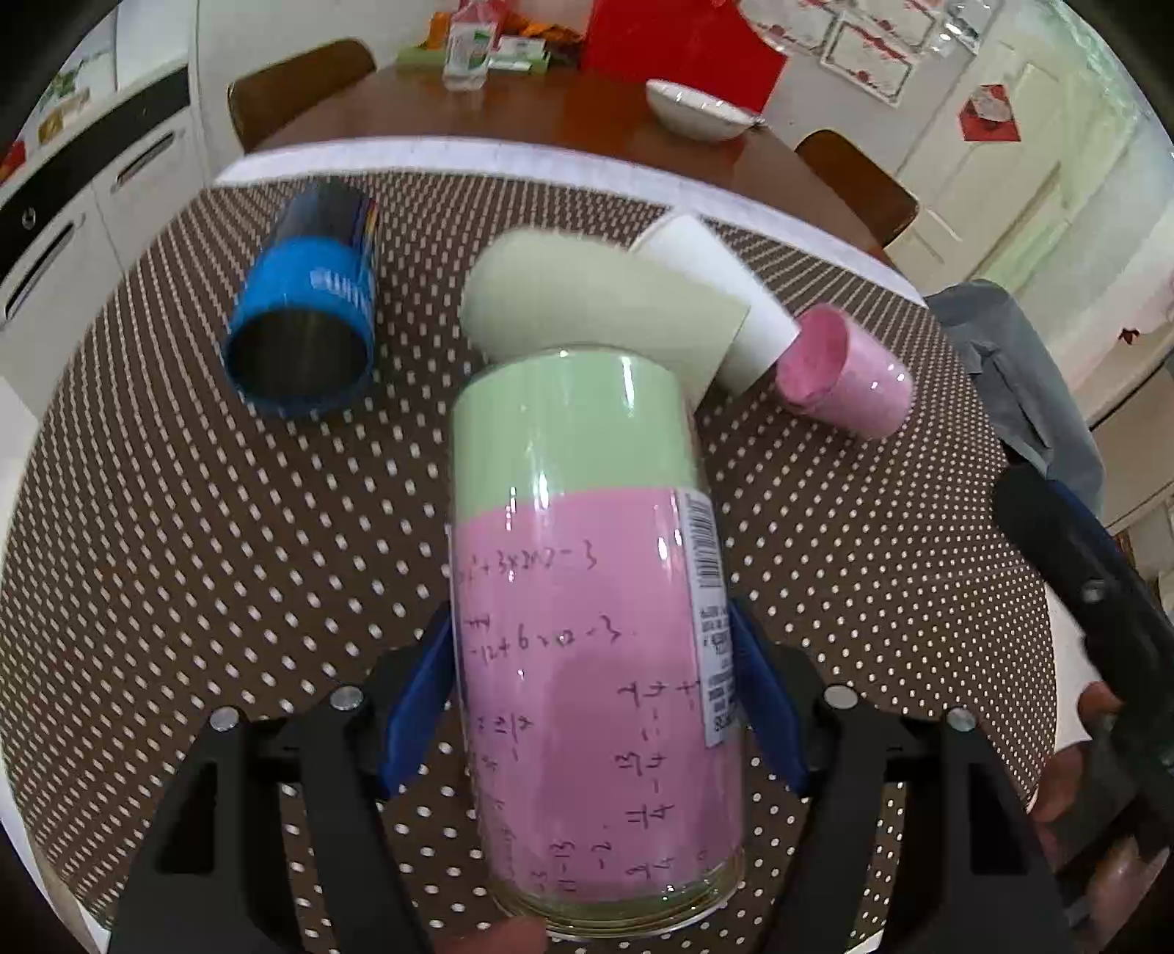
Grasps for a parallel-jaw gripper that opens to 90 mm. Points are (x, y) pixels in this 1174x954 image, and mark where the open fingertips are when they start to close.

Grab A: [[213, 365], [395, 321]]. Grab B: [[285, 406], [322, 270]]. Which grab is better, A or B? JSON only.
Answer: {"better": "A", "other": "finger_hits_object"}

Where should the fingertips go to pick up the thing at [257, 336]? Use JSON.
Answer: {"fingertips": [[221, 350], [396, 310]]}

